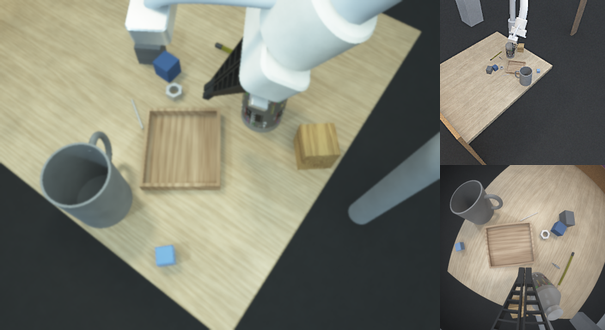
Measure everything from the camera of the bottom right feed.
Need to know if the mug at (468, 198) is further from the camera than the plug at (556, 265).
no
Which is the more faraway one, the bottle at (546, 296) or the block at (558, 228)?
The block, I'd say.
Between the plug at (556, 265) and the nut at (546, 232), how far is it? Measure in metres.
Looks like 0.11 metres.
Find the depth of the pencil at (566, 269). Measure in metres.
Estimated at 0.25 metres.
How far away does the tray at (510, 244) sit from the point where this was shot? Measure in metres.
Roughly 0.24 metres from the viewpoint.
In the actual world, the mug at (468, 198) is how far from the pencil at (566, 269)? Measure in metres.
About 0.38 metres.
Between the point at (460, 221) and the point at (550, 265), what's closest to the camera?
Going with the point at (550, 265).
